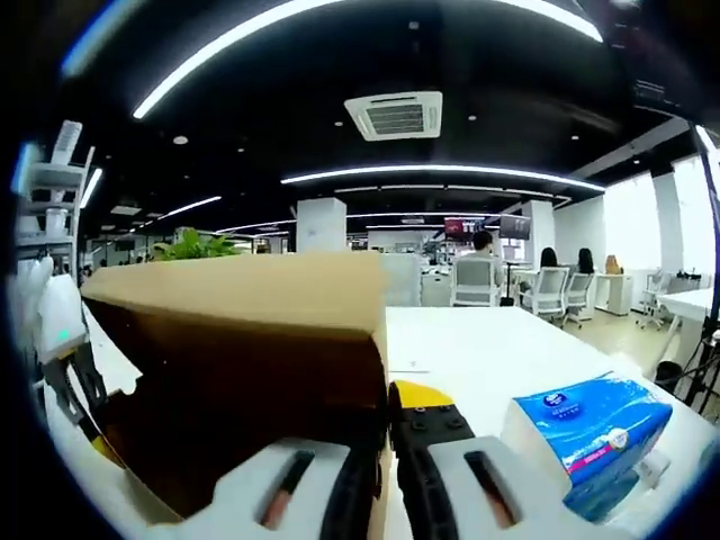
- Between point 470,102 and point 459,313, what's closest to the camera?
- Point 459,313.
- Quick one: depth of point 559,188? [m]
- 3.89 m.
- how far away is point 306,228 from the camera in this shot
[m]
- 5.13 m.
- Of point 332,215 and point 546,260, which sits deeper in the scene?
- Point 332,215.
- what is distance of point 487,277 to the camera
[m]
- 2.24 m.
- Estimate how far point 470,102 lies from point 546,260 in the physical scene. [m]
- 1.94 m.
